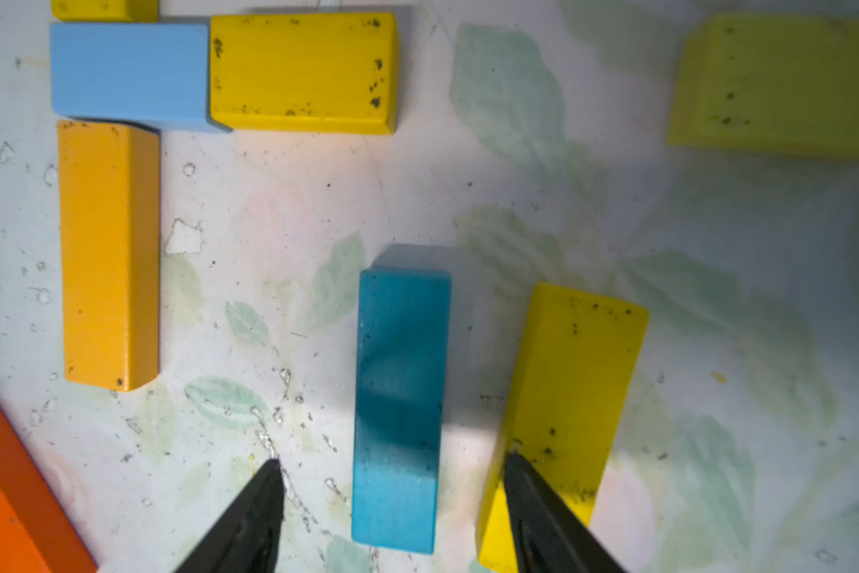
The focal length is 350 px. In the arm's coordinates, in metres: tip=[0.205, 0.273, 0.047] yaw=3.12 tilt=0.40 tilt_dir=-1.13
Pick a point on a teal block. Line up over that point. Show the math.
Teal block: pixel (398, 406)
Going straight down, the gripper lands at: (395, 430)
Offset right in the image: about 0.001 m
Offset up in the image: about 0.007 m
Image right, in the arm's axes = (cos(yaw), sin(yaw)) = (cos(3.12), sin(3.12)) = (-1.000, 0.022)
Image up, in the arm's axes = (-sin(yaw), cos(yaw)) = (-0.022, -1.000)
Move = offset right * image right + offset up * image up = 0.001 * (-1.000, 0.022) + 0.007 * (-0.022, -1.000) = (-0.001, -0.007) m
Goal = tip + move = (0.205, 0.273) + (-0.001, -0.007) = (0.204, 0.266) m
Length of the move = sqrt((-0.001)^2 + (-0.007)^2) = 0.007 m
Lined up before the move (within 0.02 m)? 0.007 < 0.02, so yes
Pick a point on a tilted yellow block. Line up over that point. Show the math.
Tilted yellow block: pixel (568, 406)
Going straight down, the gripper lands at: (395, 430)
Offset right in the image: about 0.052 m
Offset up in the image: about 0.010 m
Image right, in the arm's axes = (cos(yaw), sin(yaw)) = (cos(3.12), sin(3.12)) = (-1.000, 0.022)
Image up, in the arm's axes = (-sin(yaw), cos(yaw)) = (-0.022, -1.000)
Move = offset right * image right + offset up * image up = 0.052 * (-1.000, 0.022) + 0.010 * (-0.022, -1.000) = (-0.052, -0.009) m
Goal = tip + move = (0.205, 0.273) + (-0.052, -0.009) = (0.153, 0.264) m
Length of the move = sqrt((-0.052)^2 + (-0.009)^2) = 0.053 m
Lined up before the move (within 0.02 m)? 0.053 >= 0.02, so no
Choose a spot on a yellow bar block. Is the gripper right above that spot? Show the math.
Yellow bar block: pixel (301, 74)
Going straight down, the gripper lands at: (395, 430)
Offset right in the image: about -0.031 m
Offset up in the image: about 0.103 m
Image right, in the arm's axes = (cos(yaw), sin(yaw)) = (cos(3.12), sin(3.12)) = (-1.000, 0.022)
Image up, in the arm's axes = (-sin(yaw), cos(yaw)) = (-0.022, -1.000)
Move = offset right * image right + offset up * image up = -0.031 * (-1.000, 0.022) + 0.103 * (-0.022, -1.000) = (0.029, -0.104) m
Goal = tip + move = (0.205, 0.273) + (0.029, -0.104) = (0.234, 0.169) m
Length of the move = sqrt(0.029^2 + (-0.104)^2) = 0.108 m
Lined up (within 0.02 m)? 0.108 >= 0.02, so no
